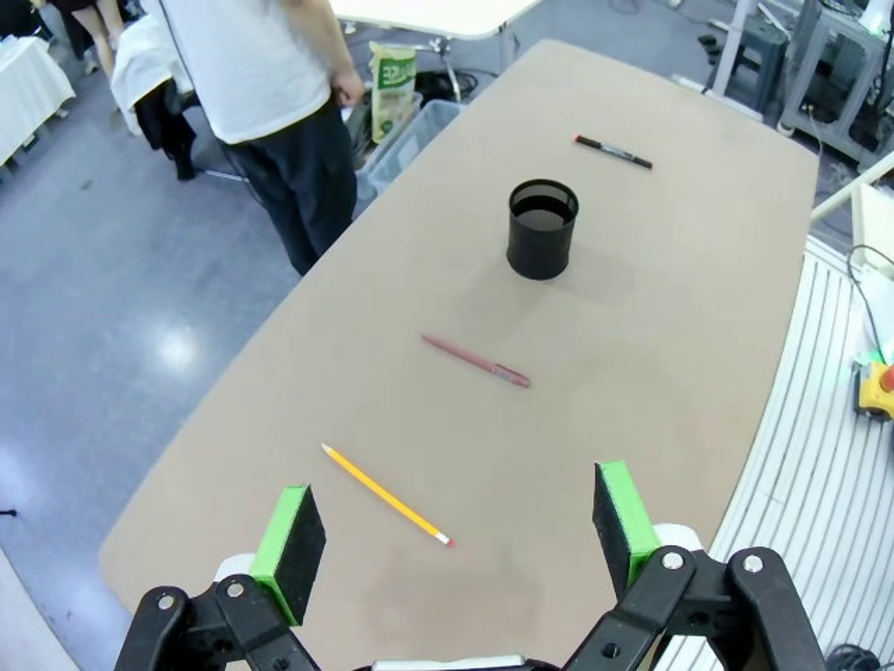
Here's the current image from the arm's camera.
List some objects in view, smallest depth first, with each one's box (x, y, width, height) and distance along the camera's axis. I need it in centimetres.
pink pen: [422, 334, 109, 55]; 58.4 cm
black mesh pen holder: [507, 179, 71, 101]; 61.8 cm
green plastic bag: [370, 42, 46, 102]; 178.6 cm
gray step stool: [726, 15, 62, 100]; 181.7 cm
clear plastic bin: [355, 92, 68, 122]; 192.5 cm
clear plastic bin: [369, 101, 95, 93]; 199.4 cm

